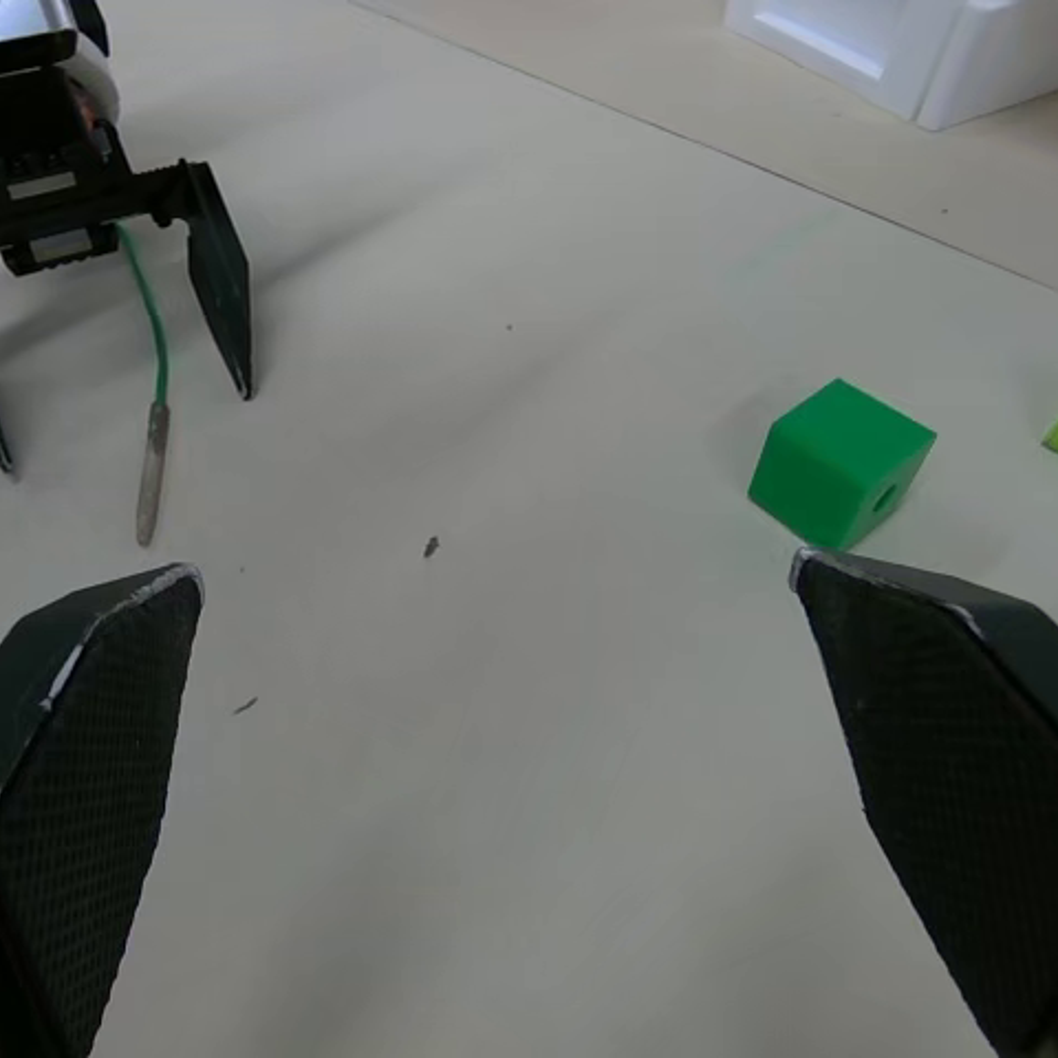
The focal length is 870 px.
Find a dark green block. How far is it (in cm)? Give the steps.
Location: (840, 461)
Edge pixels: (795, 534), (873, 399)
Apparent size = sqrt((873 - 795)**2 + (534 - 399)**2) = 156 px
Real size ~ 4.1 cm
Distance from the camera = focal length * real size / apparent size = 870 * 4.1 / 156 = 22.9 cm
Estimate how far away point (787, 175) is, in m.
0.370
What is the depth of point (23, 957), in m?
0.059
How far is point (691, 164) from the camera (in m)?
0.380
